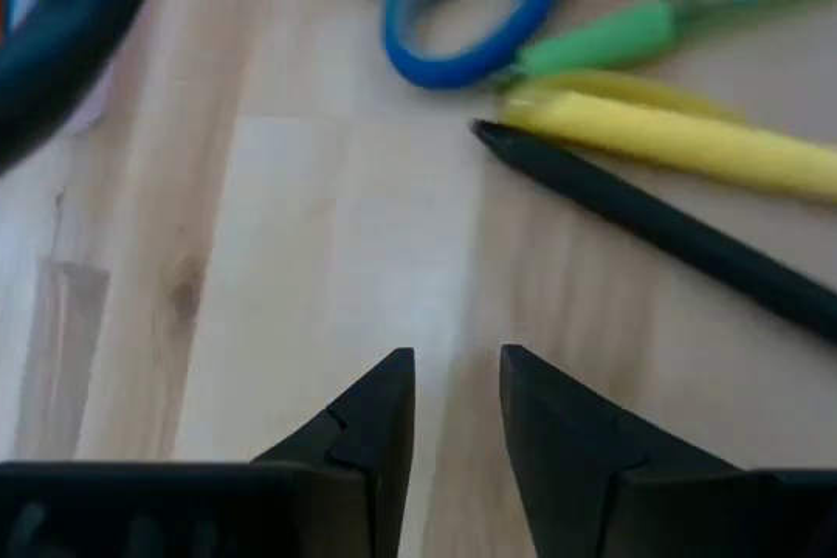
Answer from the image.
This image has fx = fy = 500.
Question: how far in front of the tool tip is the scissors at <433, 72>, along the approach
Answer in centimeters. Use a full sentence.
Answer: Only counting the approach direction, the scissors at <433, 72> is forward of the fingertip plane by 4.7 centimeters.

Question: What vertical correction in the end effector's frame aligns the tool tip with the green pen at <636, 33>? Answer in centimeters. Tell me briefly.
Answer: It's 7.1 centimeters up.

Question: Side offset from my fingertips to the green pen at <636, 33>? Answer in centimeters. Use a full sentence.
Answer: Relative to the jaws, the side-to-side position of the green pen at <636, 33> is 4.2 centimeters to the right.

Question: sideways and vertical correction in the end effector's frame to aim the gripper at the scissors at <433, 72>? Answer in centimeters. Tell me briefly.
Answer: Go 0.5 centimeters to the left and 6.3 centimeters up.

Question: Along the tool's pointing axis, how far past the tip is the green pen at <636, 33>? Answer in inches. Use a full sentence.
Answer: Along where the gripper points, the separation between its tips and the green pen at <636, 33> is 1.3 inches.

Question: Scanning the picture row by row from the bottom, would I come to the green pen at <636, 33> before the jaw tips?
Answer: No.

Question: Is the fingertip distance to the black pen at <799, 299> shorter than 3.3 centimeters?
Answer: no

